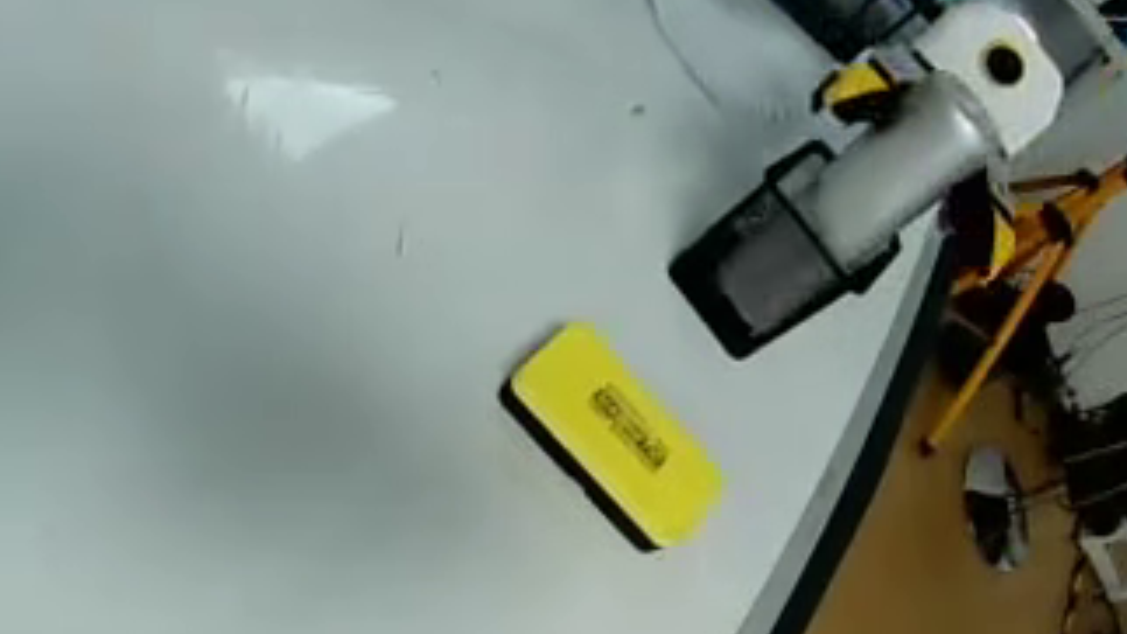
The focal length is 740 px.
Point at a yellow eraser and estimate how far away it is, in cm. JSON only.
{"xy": [572, 390], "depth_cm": 33.1}
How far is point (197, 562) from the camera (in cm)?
26.8
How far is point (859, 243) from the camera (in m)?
0.323
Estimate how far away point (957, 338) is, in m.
1.773
